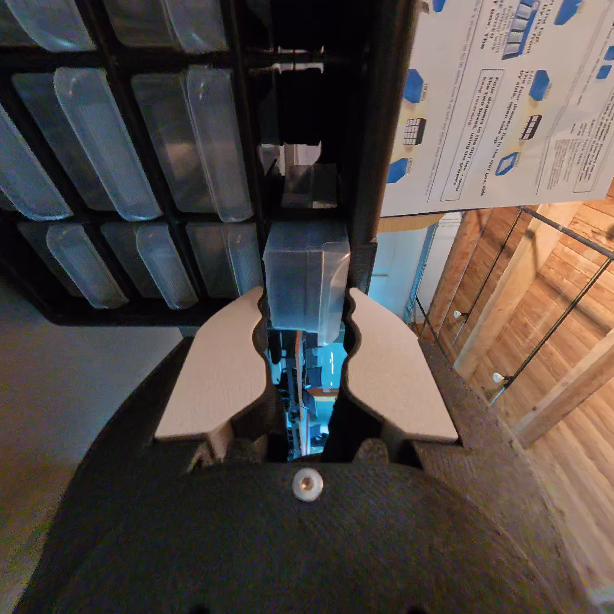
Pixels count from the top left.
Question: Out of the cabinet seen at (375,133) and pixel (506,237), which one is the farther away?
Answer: Pixel (506,237)

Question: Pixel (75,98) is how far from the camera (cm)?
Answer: 9.3 cm

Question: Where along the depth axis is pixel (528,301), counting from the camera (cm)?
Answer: 311.7 cm

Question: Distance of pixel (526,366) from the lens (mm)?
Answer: 3167 mm

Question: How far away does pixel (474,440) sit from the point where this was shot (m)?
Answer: 0.062 m

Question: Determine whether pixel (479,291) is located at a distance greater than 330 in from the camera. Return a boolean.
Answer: False

